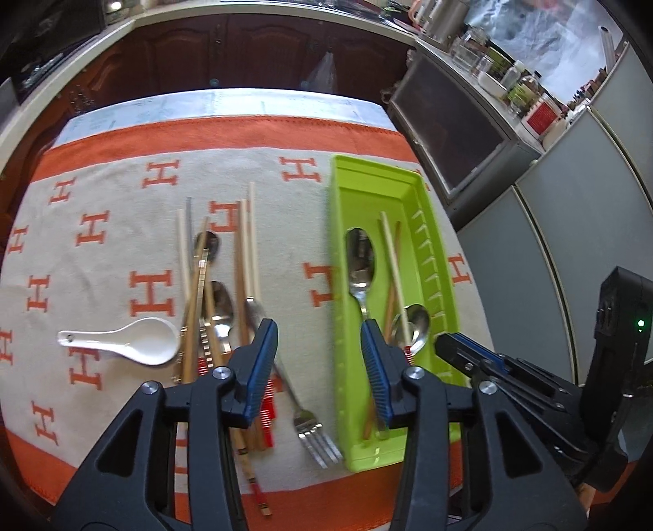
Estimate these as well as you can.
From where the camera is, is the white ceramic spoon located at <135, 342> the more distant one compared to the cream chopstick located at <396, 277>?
No

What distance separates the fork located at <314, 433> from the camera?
Roughly 17.5 centimetres

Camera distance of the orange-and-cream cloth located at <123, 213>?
Roughly 21.4 centimetres

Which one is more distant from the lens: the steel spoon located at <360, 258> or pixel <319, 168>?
Pixel <319, 168>

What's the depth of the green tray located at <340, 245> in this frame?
Roughly 20.8 centimetres

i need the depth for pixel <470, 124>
Roughly 58.6 centimetres

